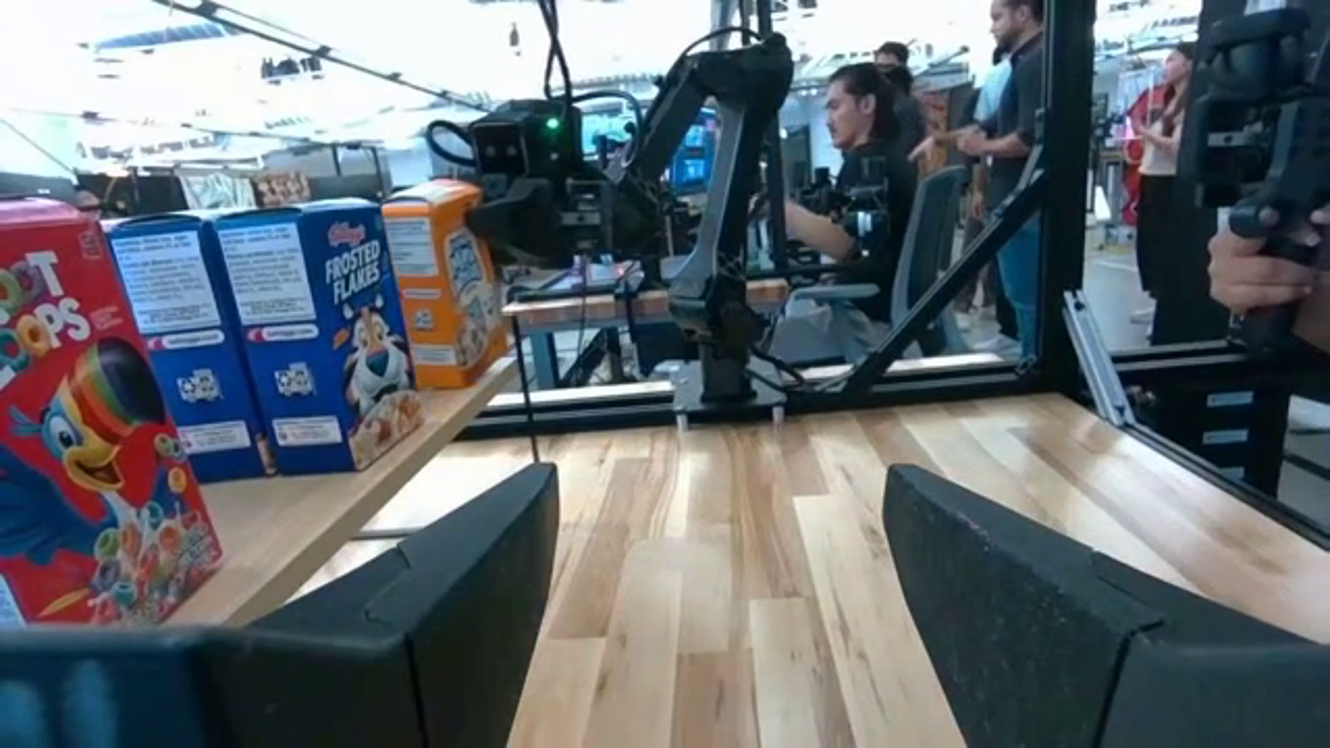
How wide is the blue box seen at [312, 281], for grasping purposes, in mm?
76
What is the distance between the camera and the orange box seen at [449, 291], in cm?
42.5
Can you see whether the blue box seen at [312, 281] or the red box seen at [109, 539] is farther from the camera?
blue box
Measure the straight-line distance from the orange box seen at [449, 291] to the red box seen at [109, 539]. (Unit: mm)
255
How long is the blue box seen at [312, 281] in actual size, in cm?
11.9
